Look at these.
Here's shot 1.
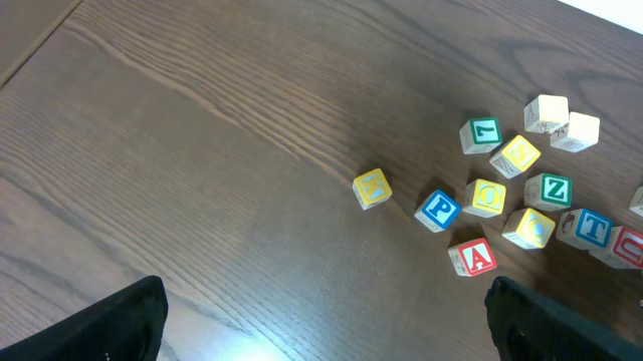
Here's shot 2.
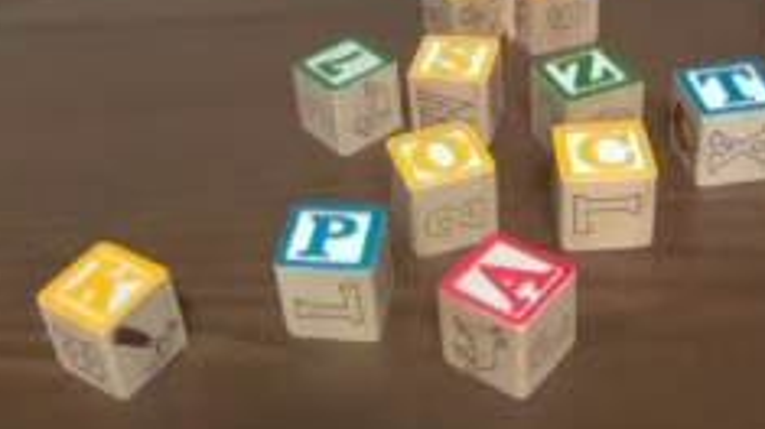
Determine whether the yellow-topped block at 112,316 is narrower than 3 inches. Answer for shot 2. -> yes
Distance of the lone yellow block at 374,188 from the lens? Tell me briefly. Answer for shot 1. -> Measured from the camera, the lone yellow block at 374,188 is 13.0 inches away.
